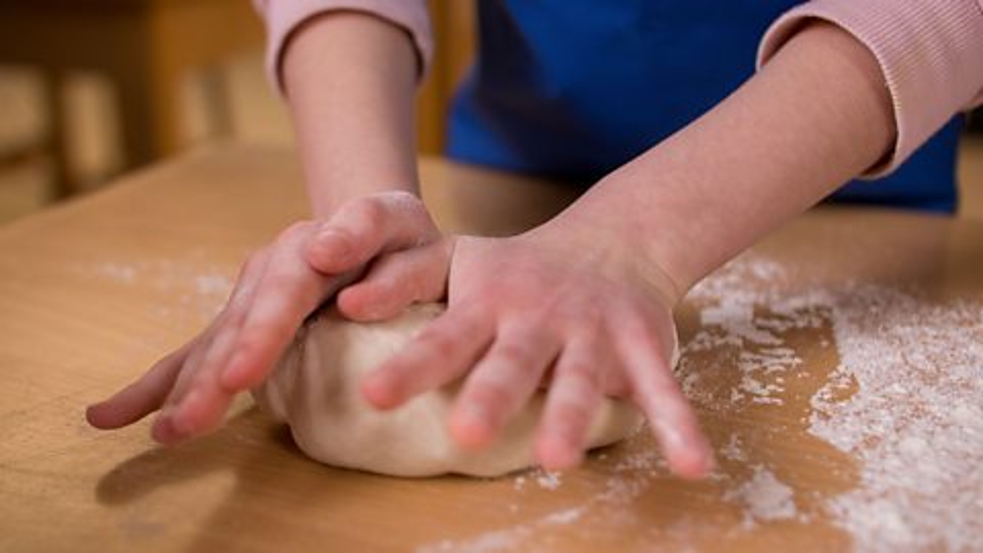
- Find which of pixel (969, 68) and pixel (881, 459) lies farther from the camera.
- pixel (969, 68)
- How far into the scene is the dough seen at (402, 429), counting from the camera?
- 730 mm
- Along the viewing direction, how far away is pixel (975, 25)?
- 881 mm
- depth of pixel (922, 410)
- 786 mm
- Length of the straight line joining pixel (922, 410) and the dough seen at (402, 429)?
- 243 mm
